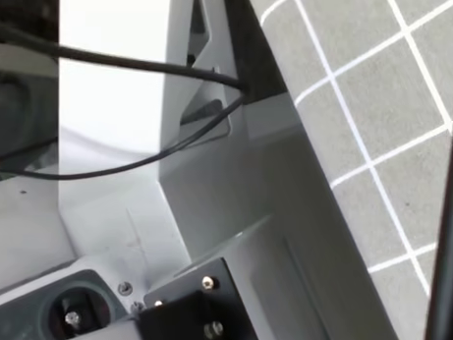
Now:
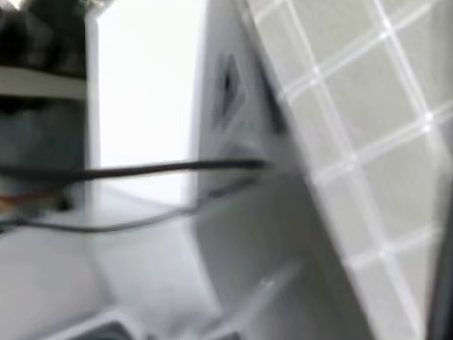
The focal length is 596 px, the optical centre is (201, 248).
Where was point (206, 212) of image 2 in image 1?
[178, 161]
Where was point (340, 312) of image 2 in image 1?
[309, 263]
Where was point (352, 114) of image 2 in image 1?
[338, 27]
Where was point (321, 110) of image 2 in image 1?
[307, 25]
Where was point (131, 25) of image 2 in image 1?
out of view
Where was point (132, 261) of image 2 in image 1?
[101, 215]
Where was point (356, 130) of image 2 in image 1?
[342, 42]
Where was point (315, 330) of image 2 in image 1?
[288, 276]
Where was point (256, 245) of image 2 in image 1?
[227, 196]
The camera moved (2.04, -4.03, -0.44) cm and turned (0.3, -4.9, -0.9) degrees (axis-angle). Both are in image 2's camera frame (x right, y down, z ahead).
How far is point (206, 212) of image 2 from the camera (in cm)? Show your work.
In image 1: (178, 161)
Lens distortion: small
Corrected for the turn = (178, 161) rotated by (-0.3, 4.9, 0.9) degrees = (230, 164)
Shift in y = 164 - 212 = -48 px
Pixels from centre = 164 - 248 = -84 px
Depth = (focal length · move down - pixels from centre · move ahead) / shift = (596 · (-4.03) - (-84) · (-0.44)) / (-48) = (-2401.88 - 36.96) / (-48) = -2438.84 / (-48) = 50.8 cm
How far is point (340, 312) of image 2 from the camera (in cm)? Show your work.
In image 1: (309, 263)
Lens distortion: small
Corrected for the turn = (309, 263) rotated by (-0.3, 4.9, 0.9) degrees = (362, 269)
Shift in y = 269 - 312 = -43 px
Pixels from centre = 269 - 248 = 21 px
Depth = (focal length · move down - pixels from centre · move ahead) / shift = (596 · (-4.03) - 21 · (-0.44)) / (-43) = (-2401.88 - (-9.24)) / (-43) = -2392.64 / (-43) = 55.6 cm
